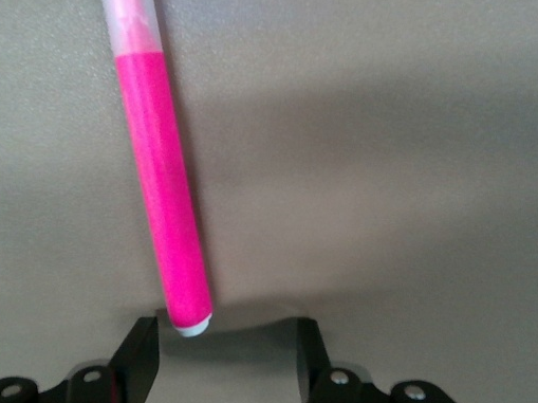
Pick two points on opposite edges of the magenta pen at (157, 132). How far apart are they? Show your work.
Actual size ≈ 1.5 cm
Edge pixels: (130, 138), (178, 128)
Size in pixels = √((178 − 130)² + (138 − 128)²) = 49 px
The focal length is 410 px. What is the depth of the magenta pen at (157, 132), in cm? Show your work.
Depth = focal length × actual size / size in pixels = 410 × 1.5 / 49 = 12.6 cm
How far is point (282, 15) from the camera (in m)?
0.127
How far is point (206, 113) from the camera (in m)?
0.137
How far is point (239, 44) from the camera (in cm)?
13.1
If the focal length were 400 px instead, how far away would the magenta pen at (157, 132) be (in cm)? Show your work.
Depth = focal length × actual size / size in pixels = 400 × 1.5 / 49 = 12.2 cm
